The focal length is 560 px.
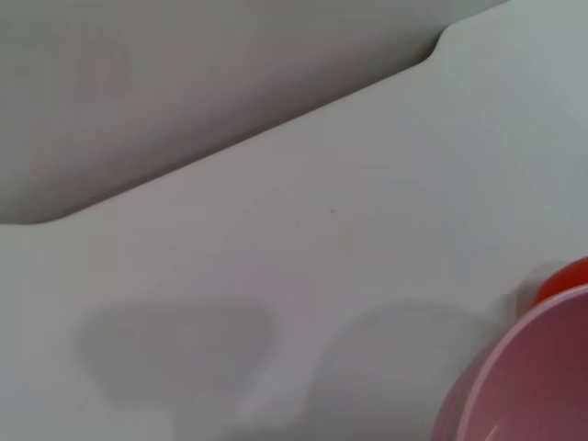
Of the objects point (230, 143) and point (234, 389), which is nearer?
point (234, 389)

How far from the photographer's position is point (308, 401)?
293mm

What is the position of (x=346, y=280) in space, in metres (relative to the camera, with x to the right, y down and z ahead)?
(0.035, 0.035, 0.335)

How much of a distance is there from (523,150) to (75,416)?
13.23 inches

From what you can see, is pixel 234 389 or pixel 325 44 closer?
pixel 234 389

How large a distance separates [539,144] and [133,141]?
0.940 feet

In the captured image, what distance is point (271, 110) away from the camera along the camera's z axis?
42.5 centimetres

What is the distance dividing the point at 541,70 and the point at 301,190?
236 millimetres

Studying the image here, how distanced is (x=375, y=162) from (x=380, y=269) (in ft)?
0.281

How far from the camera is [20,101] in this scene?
0.299 meters

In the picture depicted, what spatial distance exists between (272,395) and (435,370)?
9.0cm

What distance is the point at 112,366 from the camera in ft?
0.970

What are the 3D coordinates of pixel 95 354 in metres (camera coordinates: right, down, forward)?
(-0.102, 0.070, 0.298)

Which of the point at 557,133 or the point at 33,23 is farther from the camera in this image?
the point at 557,133

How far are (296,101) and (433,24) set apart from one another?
0.136 metres

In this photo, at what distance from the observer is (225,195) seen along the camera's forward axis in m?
0.364

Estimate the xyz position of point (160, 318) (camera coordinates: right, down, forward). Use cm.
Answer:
(-7.1, 5.3, 31.2)

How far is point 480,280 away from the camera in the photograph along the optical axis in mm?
342

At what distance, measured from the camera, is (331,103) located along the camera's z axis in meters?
0.427

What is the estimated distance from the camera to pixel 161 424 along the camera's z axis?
11.08 inches

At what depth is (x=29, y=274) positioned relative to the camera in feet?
1.055
